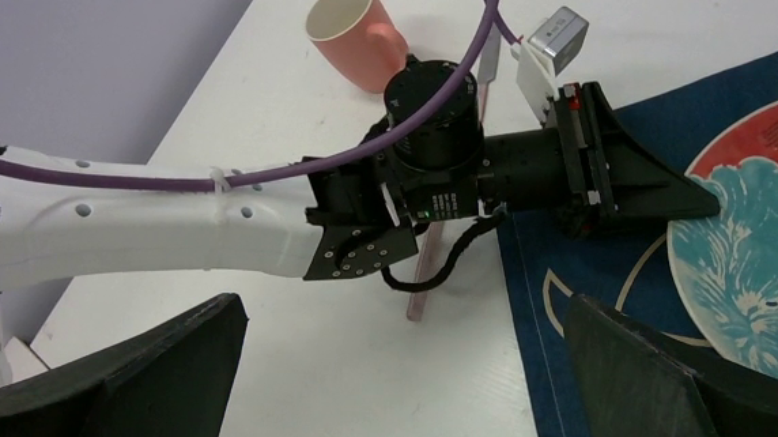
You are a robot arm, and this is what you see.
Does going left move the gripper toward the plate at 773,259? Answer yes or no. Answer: No.
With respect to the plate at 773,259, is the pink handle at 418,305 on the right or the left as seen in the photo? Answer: Left.
